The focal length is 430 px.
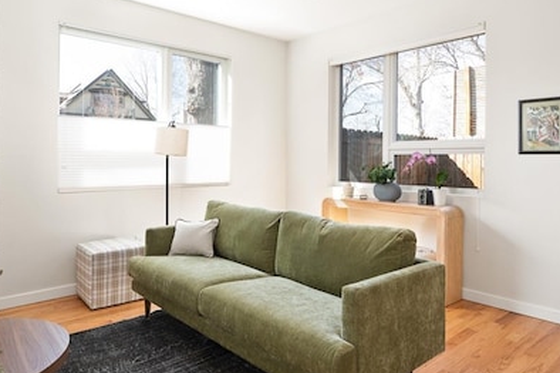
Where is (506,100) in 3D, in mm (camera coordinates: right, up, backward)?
(1844, 704, -3416)

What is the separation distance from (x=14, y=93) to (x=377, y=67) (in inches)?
134

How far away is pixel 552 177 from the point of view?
126 inches

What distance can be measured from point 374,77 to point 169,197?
250cm

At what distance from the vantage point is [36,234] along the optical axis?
3664mm

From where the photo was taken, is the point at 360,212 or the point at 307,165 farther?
the point at 307,165

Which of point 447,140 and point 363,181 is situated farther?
point 363,181

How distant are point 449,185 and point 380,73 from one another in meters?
1.42

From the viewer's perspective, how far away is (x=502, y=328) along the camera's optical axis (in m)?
3.17

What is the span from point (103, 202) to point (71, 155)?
19.9 inches

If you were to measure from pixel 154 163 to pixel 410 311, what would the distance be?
2.99 meters

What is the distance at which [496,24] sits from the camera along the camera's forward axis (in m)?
3.44

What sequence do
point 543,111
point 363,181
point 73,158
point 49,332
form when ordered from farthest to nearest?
1. point 363,181
2. point 73,158
3. point 543,111
4. point 49,332

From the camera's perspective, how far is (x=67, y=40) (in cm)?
378

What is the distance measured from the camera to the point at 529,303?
3.40m

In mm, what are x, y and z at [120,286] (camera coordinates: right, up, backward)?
(-1325, -822, -3664)

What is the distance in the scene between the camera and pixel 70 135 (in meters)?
3.81

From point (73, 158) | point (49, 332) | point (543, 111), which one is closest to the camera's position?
point (49, 332)

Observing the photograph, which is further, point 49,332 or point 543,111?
point 543,111

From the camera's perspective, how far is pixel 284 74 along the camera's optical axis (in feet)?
17.7

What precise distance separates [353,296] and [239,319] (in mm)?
702

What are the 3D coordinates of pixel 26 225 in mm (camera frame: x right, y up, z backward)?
(-2082, -311, -3607)

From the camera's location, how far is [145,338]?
2.98m
